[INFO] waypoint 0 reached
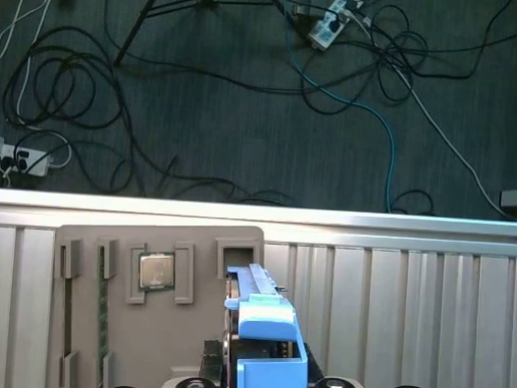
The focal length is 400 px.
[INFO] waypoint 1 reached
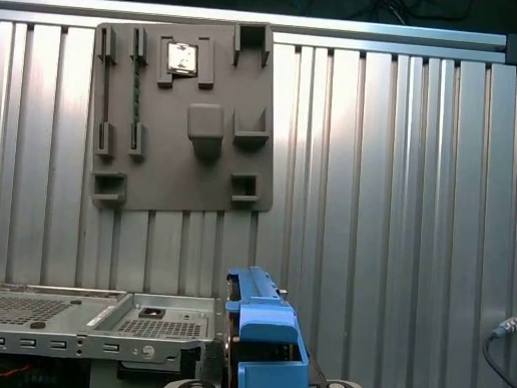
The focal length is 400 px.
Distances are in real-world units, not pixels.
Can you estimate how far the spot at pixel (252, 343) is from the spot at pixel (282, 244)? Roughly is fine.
approx 0.4 m

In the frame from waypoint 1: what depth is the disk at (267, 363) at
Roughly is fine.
0.1 m from the camera.

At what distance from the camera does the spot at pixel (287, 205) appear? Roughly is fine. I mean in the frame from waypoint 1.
That's 0.5 m.

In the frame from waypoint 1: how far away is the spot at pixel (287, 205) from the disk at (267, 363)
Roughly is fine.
approx 0.4 m

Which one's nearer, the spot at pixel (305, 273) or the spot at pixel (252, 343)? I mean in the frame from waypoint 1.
The spot at pixel (252, 343), it seems.

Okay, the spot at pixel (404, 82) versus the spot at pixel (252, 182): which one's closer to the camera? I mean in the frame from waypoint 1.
The spot at pixel (252, 182) is the nearer one.

